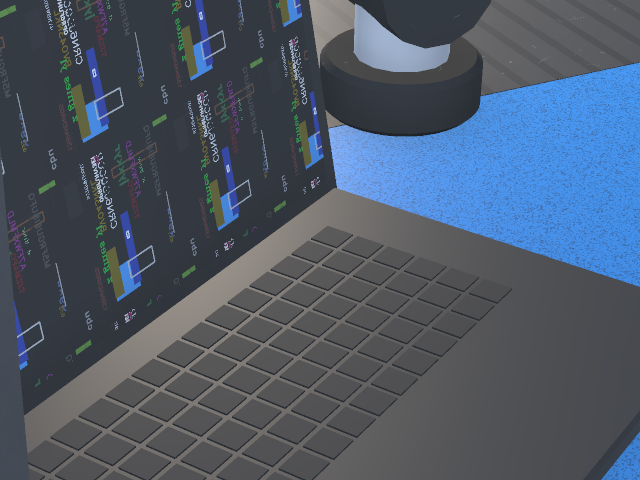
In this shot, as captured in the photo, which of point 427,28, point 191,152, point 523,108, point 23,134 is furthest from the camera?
point 523,108

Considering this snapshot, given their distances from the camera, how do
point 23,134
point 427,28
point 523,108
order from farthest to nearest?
point 523,108
point 427,28
point 23,134

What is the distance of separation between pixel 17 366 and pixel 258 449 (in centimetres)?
33.7

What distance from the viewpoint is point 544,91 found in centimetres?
107.2

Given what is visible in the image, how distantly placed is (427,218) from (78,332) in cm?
22.5

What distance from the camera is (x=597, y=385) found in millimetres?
770

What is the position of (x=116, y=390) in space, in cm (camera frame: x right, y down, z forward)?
(-9.3, 6.9, 75.8)

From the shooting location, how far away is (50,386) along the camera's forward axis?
0.754 m

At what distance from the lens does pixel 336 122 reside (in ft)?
3.367

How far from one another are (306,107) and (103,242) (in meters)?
0.172

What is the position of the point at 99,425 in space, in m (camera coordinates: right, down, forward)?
(-0.098, 0.082, 0.736)

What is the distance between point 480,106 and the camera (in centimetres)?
105.1

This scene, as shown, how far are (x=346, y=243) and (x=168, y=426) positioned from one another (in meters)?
0.183

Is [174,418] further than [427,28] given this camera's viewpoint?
No

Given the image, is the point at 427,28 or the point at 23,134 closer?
the point at 23,134

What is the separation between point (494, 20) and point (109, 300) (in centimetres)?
48.5

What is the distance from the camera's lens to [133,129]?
2.557ft

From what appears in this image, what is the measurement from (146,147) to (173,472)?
166mm

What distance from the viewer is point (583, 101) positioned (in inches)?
41.74

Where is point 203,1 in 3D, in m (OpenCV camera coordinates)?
(-0.057, -0.117, 0.811)

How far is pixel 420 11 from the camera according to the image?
974 mm

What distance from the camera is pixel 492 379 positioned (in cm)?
77.2
